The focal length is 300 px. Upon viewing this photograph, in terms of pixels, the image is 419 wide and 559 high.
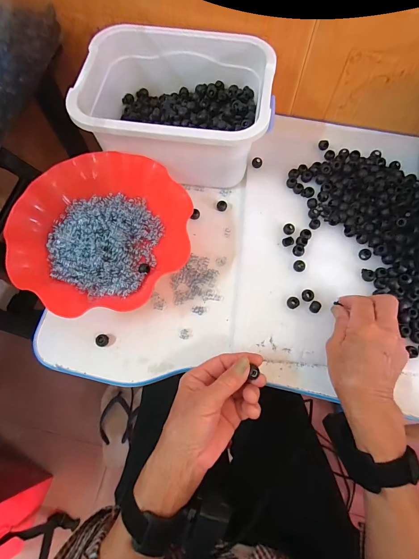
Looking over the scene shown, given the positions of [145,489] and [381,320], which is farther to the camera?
[381,320]

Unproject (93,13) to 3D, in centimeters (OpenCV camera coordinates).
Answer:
(-17.0, -38.9, 44.5)

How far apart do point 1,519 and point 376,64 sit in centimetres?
115.5

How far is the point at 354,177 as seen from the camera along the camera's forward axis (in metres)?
0.446

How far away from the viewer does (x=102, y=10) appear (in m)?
0.439

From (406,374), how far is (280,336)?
0.160 meters

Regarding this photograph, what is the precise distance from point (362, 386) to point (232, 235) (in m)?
0.250

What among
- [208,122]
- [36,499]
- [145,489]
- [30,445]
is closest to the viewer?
[145,489]

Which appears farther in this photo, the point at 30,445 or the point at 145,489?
the point at 30,445

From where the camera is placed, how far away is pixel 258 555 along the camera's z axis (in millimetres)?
344

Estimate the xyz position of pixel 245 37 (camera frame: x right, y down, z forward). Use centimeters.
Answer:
(4.7, -32.3, 40.7)

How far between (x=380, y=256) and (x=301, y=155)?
7.58 inches

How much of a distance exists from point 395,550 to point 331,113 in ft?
1.889

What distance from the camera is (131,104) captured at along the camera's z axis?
498 millimetres

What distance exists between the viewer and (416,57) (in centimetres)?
41.2

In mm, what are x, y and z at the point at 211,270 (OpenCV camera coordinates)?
(3, -13, 423)

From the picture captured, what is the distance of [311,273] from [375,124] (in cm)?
30.4

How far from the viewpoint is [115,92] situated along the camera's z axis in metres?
0.483

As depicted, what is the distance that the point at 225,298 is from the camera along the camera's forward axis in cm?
40.9

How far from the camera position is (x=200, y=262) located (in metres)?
0.427

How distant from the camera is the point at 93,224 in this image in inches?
16.47

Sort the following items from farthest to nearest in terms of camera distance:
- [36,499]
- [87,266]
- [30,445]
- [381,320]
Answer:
[30,445] > [36,499] > [87,266] > [381,320]

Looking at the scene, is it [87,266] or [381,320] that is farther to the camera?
[87,266]
